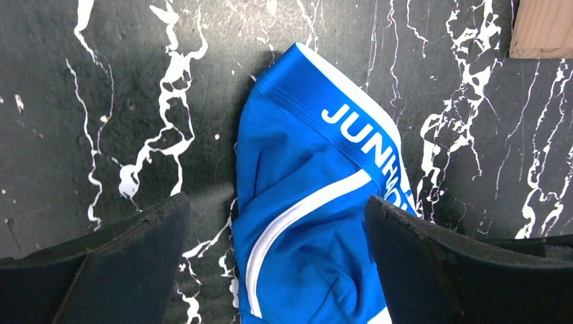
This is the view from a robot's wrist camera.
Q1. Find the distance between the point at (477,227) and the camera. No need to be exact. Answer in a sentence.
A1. From the viewpoint of this photo, the point at (477,227) is 0.29 m away.

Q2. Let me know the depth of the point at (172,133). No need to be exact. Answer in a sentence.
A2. From the viewpoint of this photo, the point at (172,133) is 0.17 m away.

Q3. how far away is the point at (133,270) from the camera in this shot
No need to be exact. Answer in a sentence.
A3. The range from the camera to the point at (133,270) is 0.09 m.

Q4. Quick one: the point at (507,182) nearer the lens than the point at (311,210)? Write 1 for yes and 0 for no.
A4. 0

